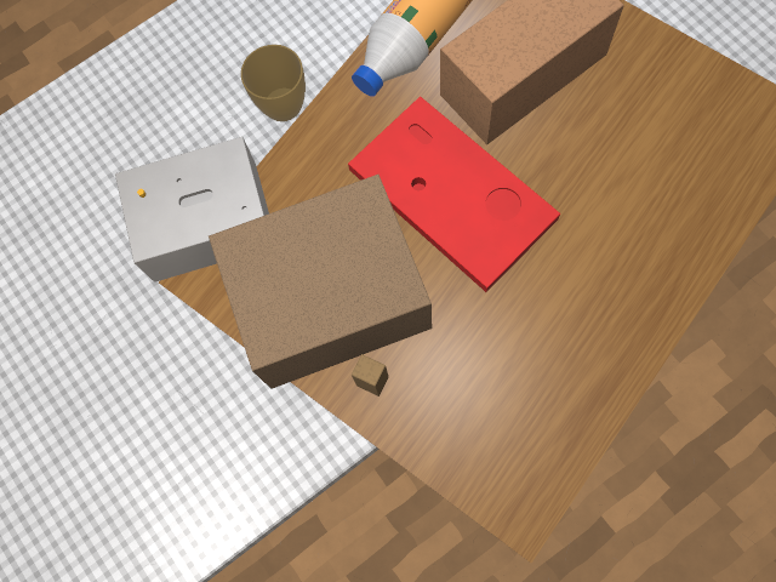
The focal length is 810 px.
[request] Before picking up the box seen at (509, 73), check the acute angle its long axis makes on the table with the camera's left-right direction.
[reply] 38 deg.
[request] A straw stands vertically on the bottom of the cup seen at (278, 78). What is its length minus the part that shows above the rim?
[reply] 0.061 meters.
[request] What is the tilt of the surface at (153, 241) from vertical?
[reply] 90 deg.
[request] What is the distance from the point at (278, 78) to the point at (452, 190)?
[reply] 0.220 meters.
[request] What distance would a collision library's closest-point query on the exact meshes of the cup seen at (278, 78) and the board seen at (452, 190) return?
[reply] 0.077 meters.
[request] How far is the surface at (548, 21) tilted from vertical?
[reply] 90 deg.
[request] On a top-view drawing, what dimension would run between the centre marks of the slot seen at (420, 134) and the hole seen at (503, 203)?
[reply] 0.110 meters.
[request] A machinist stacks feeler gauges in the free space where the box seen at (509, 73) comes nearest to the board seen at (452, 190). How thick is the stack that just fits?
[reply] 0.012 meters.
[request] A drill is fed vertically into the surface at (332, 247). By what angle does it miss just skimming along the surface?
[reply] 90 deg.
